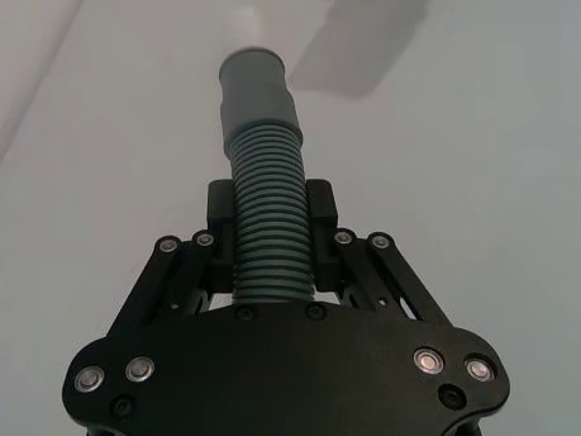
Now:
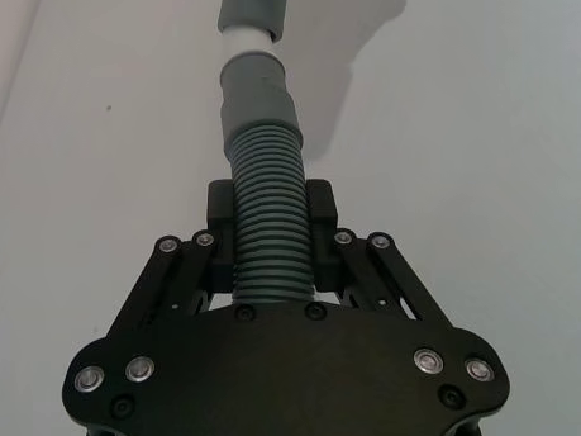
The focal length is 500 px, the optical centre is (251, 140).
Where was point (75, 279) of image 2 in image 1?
[127, 219]
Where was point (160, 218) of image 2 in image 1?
[222, 175]
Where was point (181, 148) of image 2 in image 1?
hidden
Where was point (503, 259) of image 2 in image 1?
[577, 265]
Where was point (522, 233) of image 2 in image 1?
out of view
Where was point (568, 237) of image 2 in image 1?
out of view
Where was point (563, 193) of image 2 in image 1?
out of view
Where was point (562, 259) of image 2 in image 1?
out of view
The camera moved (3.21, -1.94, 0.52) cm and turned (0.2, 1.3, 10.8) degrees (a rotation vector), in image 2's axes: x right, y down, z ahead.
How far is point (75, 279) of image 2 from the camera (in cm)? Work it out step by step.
Same point in image 1: (127, 219)
Lens distortion: small
With the camera's turn undone = (127, 219) rotated by (-0.2, -1.3, -10.8) degrees = (132, 244)
Shift in x = 132 - 75 = 57 px
Pixels from centre = 132 - 251 = -119 px
Depth = (focal length * move right - pixels from centre * move ahead) / shift = (500 * 3.21 - (-119) * 0.52) / 57 = (1605 - (-61.88)) / 57 = 1666.88 / 57 = 29.2 cm
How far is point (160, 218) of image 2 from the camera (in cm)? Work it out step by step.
Same point in image 1: (222, 175)
Lens distortion: small
With the camera's turn undone = (222, 175) rotated by (-0.2, -1.3, -10.8) degrees = (218, 183)
Shift in x = 218 - 160 = 58 px
Pixels from centre = 218 - 251 = -33 px
Depth = (focal length * move right - pixels from centre * move ahead) / shift = (500 * 3.21 - (-33) * 0.52) / 58 = (1605 - (-17.16)) / 58 = 1622.16 / 58 = 28.0 cm
